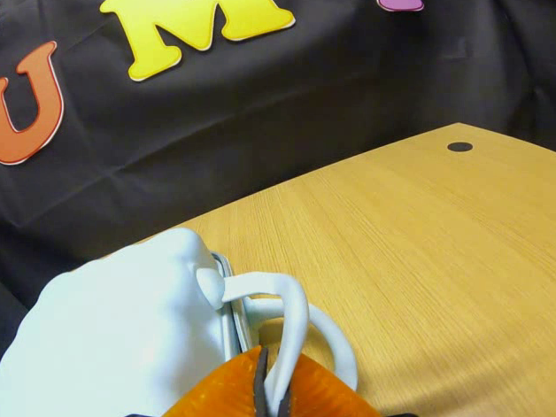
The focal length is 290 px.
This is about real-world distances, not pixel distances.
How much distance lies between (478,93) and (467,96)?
49mm

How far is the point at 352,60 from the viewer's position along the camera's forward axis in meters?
0.51

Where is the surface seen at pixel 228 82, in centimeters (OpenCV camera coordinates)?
(-9.3, -27.8, 49.4)

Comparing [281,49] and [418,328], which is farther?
[281,49]

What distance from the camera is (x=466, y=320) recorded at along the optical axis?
18.3 centimetres

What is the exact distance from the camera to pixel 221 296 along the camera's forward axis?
0.17 meters

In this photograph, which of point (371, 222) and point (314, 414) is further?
point (371, 222)

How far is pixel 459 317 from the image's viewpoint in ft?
0.62

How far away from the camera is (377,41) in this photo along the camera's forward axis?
490mm

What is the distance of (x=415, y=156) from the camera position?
50.2 cm

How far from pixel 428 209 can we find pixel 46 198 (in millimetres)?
776

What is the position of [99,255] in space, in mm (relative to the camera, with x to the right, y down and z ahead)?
(-447, 123, 600)

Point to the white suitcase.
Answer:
(112, 351)

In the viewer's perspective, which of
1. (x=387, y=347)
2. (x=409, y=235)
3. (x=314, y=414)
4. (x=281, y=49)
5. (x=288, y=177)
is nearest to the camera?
(x=314, y=414)

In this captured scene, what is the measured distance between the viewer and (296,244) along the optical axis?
0.37 meters

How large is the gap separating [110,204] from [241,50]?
459 mm

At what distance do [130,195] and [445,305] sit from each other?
0.60m

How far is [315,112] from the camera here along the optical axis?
0.55 m
